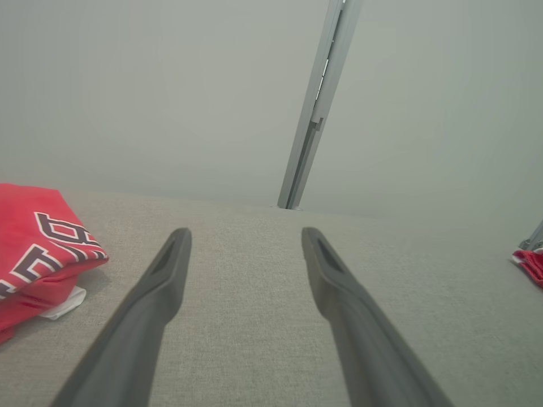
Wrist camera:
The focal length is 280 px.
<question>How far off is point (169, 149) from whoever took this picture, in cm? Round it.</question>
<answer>67 cm.</answer>
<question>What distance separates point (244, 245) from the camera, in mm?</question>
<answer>341 mm.</answer>
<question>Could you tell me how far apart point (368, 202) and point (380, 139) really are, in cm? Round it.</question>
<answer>19 cm.</answer>
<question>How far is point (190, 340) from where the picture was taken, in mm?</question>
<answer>209 mm.</answer>
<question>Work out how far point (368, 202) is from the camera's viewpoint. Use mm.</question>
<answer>858 mm.</answer>
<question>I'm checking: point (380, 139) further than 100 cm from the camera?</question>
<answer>No.</answer>
